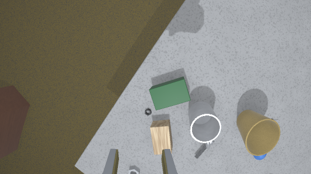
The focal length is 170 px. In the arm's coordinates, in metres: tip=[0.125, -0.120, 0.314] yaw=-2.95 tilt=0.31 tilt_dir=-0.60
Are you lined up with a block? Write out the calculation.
Block: pixel (169, 93)
Where the gripper would land: (165, 94)
Gap right in the picture: about 0.011 m
Gap up in the picture: about 0.002 m
Picture right, in the arm's axes = (cos(yaw), sin(yaw)) = (cos(-2.95), sin(-2.95)) = (-0.982, -0.190)
Picture up, in the arm's axes = (-sin(yaw), cos(yaw)) = (0.190, -0.982)
Move = gap right * picture right + gap up * picture up = 0.011 * (-0.982, -0.190) + 0.002 * (0.190, -0.982) = (-0.010, -0.004) m
Target = tip + move = (0.125, -0.120) + (-0.010, -0.004) = (0.115, -0.124) m
Length of the move = sqrt((-0.010)^2 + (-0.004)^2) = 0.011 m
Lined up (within 0.02 m)? 0.011 < 0.02, so yes
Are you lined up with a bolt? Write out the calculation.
Bolt: pixel (202, 149)
Where the gripper would land: (165, 94)
Gap right in the picture: about 0.109 m
Gap up in the picture: about -0.160 m
Picture right, in the arm's axes = (cos(yaw), sin(yaw)) = (cos(-2.95), sin(-2.95)) = (-0.982, -0.190)
Picture up, in the arm's axes = (-sin(yaw), cos(yaw)) = (0.190, -0.982)
Move = gap right * picture right + gap up * picture up = 0.109 * (-0.982, -0.190) + (-0.160) * (0.190, -0.982) = (-0.137, 0.136) m
Target = tip + move = (0.125, -0.120) + (-0.137, 0.136) = (-0.012, 0.016) m
Length of the move = sqrt((-0.137)^2 + 0.136^2) = 0.193 m
Lined up (within 0.02 m)? 0.193 >= 0.02, so no
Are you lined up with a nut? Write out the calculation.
Nut: pixel (147, 114)
Where the gripper would land: (165, 94)
Gap right in the picture: about -0.047 m
Gap up in the picture: about -0.066 m
Picture right, in the arm's axes = (cos(yaw), sin(yaw)) = (cos(-2.95), sin(-2.95)) = (-0.982, -0.190)
Picture up, in the arm's axes = (-sin(yaw), cos(yaw)) = (0.190, -0.982)
Move = gap right * picture right + gap up * picture up = -0.047 * (-0.982, -0.190) + (-0.066) * (0.190, -0.982) = (0.034, 0.074) m
Target = tip + move = (0.125, -0.120) + (0.034, 0.074) = (0.159, -0.046) m
Length of the move = sqrt(0.034^2 + 0.074^2) = 0.081 m
Lined up (within 0.02 m)? 0.081 >= 0.02, so no
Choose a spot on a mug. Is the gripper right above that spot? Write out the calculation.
Mug: pixel (203, 124)
Where the gripper would land: (165, 94)
Gap right in the picture: about 0.103 m
Gap up in the picture: about -0.086 m
Picture right, in the arm's axes = (cos(yaw), sin(yaw)) = (cos(-2.95), sin(-2.95)) = (-0.982, -0.190)
Picture up, in the arm's axes = (-sin(yaw), cos(yaw)) = (0.190, -0.982)
Move = gap right * picture right + gap up * picture up = 0.103 * (-0.982, -0.190) + (-0.086) * (0.190, -0.982) = (-0.117, 0.065) m
Target = tip + move = (0.125, -0.120) + (-0.117, 0.065) = (0.008, -0.055) m
Length of the move = sqrt((-0.117)^2 + 0.065^2) = 0.134 m
Lined up (within 0.02 m)? 0.134 >= 0.02, so no
